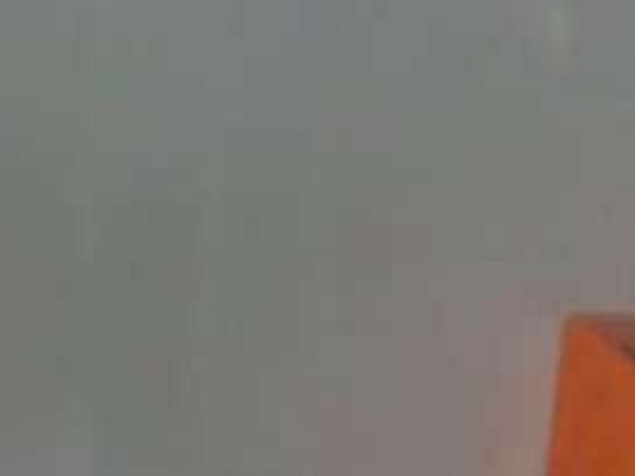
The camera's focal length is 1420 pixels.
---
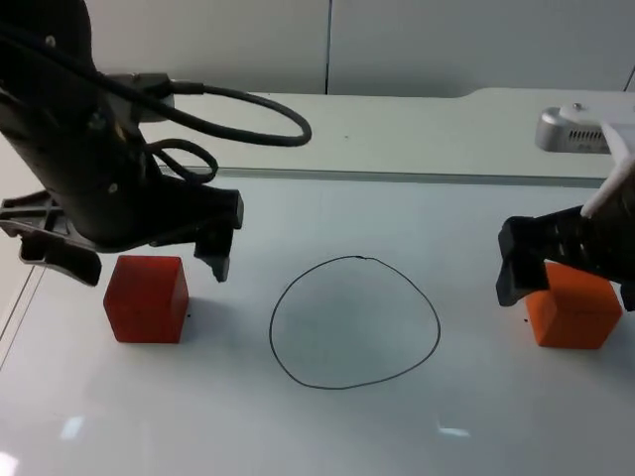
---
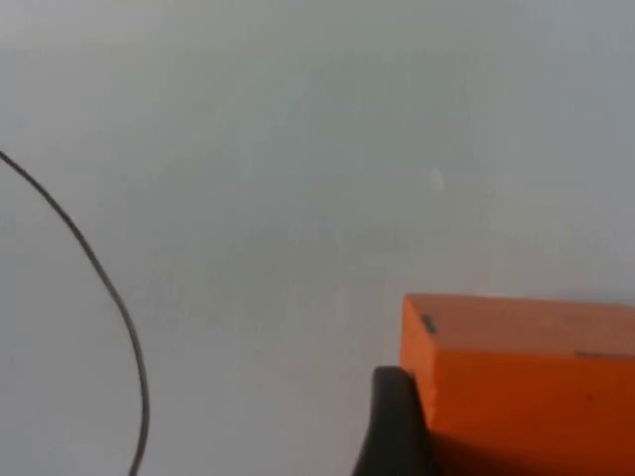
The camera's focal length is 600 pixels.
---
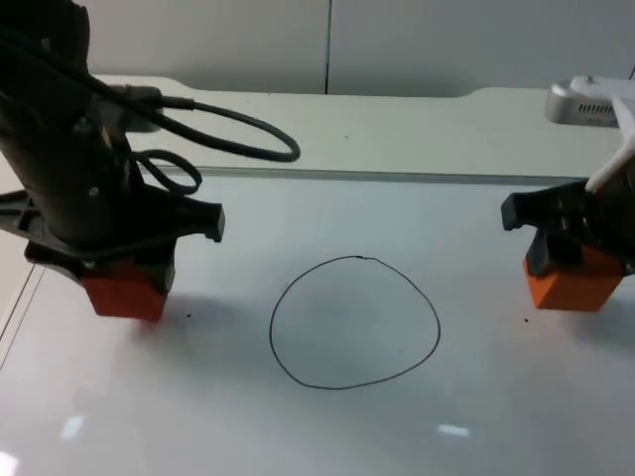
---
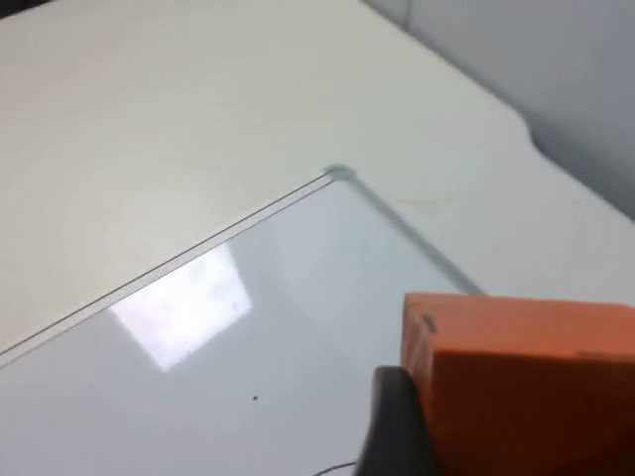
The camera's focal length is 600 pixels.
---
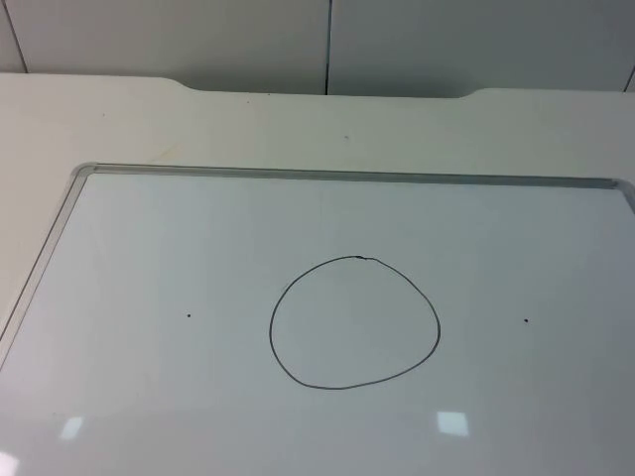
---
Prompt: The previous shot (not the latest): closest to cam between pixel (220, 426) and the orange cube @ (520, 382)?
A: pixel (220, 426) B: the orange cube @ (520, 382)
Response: B

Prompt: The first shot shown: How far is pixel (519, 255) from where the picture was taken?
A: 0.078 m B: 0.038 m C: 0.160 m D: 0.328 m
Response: C

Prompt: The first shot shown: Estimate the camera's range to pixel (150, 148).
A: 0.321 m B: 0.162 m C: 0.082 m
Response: B

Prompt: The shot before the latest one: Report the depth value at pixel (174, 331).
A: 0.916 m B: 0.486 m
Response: B

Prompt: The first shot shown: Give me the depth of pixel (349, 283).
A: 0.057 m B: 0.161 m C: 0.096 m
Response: B

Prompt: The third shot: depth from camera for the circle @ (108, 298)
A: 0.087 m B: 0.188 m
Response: B

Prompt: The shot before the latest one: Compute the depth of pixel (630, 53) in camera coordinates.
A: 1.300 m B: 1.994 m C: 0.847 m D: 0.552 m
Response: D

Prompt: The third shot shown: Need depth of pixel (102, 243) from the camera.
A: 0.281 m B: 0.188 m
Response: B

